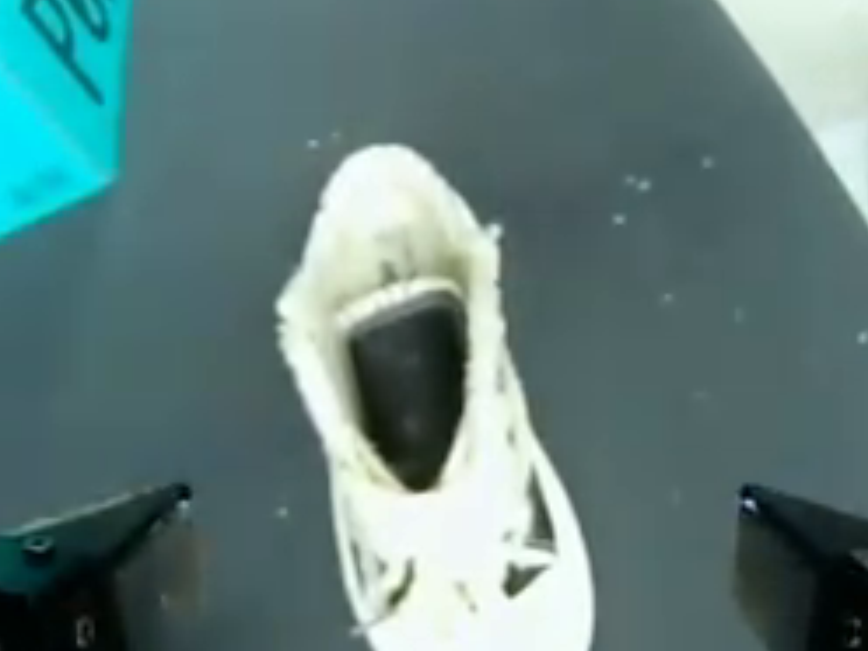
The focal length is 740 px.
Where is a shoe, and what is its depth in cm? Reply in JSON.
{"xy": [467, 582], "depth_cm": 24.2}
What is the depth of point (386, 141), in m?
0.428
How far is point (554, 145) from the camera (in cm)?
40.4
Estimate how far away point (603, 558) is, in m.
0.299
